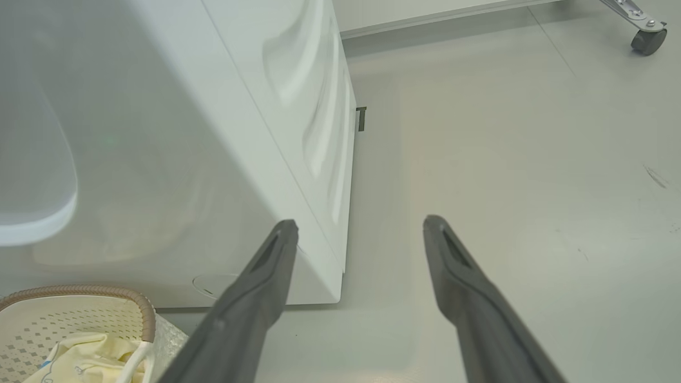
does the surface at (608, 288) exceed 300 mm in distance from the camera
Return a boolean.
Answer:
true
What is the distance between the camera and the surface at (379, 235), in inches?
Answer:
Somewhere near 19.6 in.
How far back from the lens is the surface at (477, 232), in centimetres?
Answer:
I'd say 45.9 cm.
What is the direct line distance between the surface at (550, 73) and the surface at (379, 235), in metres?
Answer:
Roughly 0.509 m.
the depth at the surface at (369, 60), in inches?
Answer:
32.6 in.
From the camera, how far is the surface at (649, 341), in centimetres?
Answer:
It's roughly 32.5 cm from the lens.
